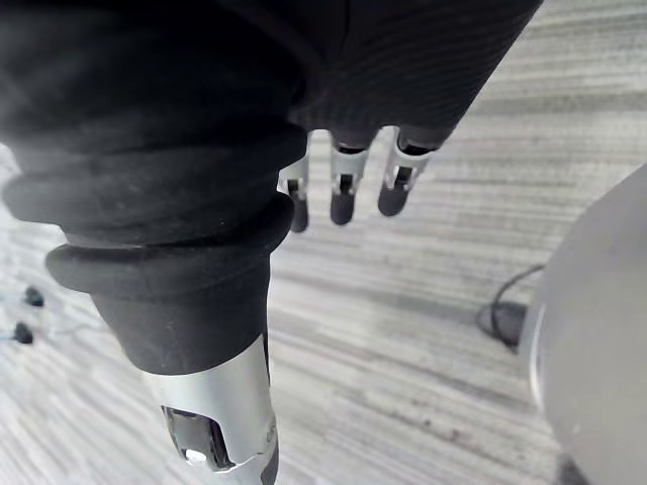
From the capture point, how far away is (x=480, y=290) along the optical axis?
0.57 metres

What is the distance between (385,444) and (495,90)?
0.73 meters

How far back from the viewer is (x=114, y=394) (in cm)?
113.8

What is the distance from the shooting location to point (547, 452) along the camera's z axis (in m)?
0.50

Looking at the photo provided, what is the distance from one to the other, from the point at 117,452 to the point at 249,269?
1445mm

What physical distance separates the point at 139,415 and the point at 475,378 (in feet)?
3.54

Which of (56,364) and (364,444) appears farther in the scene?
(56,364)

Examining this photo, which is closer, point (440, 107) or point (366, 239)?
point (440, 107)

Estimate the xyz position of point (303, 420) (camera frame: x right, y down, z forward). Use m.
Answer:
(-0.030, 0.401, 0.739)

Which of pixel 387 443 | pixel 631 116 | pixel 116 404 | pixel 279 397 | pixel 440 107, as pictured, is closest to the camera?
pixel 440 107

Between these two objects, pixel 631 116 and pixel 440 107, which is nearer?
pixel 440 107

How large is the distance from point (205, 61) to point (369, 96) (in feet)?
0.14

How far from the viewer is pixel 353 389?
2.236 ft

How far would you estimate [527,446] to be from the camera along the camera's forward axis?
0.52 meters

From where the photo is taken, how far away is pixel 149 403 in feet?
3.39

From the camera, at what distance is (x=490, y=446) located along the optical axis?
1.779ft

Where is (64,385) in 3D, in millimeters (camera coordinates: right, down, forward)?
(-1119, 580, 1348)

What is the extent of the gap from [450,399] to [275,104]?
0.66 m

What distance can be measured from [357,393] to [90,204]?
28.14 inches

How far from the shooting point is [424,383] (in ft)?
1.99

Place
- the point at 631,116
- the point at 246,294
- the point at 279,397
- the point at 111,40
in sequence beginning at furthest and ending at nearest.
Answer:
the point at 279,397, the point at 631,116, the point at 246,294, the point at 111,40

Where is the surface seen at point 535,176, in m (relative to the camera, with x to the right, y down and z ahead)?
(0.384, -0.138, 0.539)

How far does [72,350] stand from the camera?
1333mm
